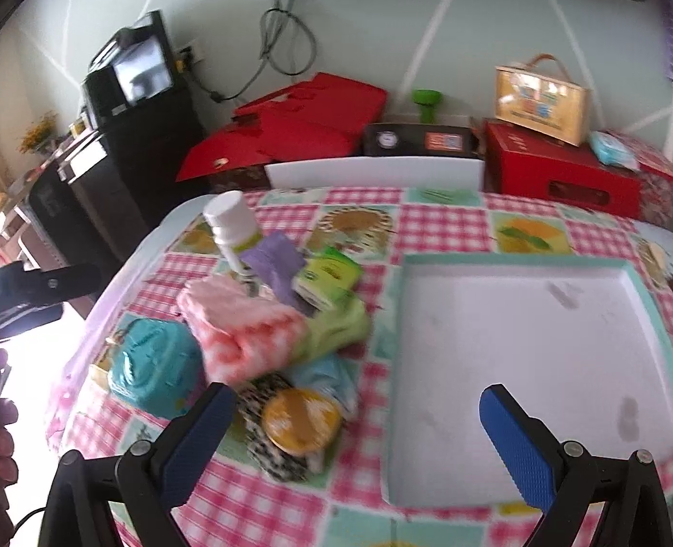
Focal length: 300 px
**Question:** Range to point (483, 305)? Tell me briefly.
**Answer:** The distance between the lens and point (483, 305) is 26.1 centimetres.

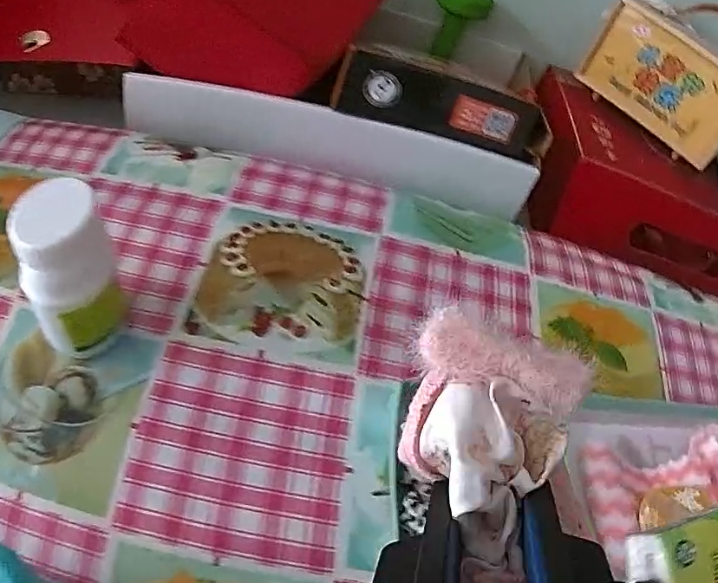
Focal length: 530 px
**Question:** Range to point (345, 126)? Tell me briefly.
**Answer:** The distance between the lens and point (345, 126) is 45.5 centimetres.

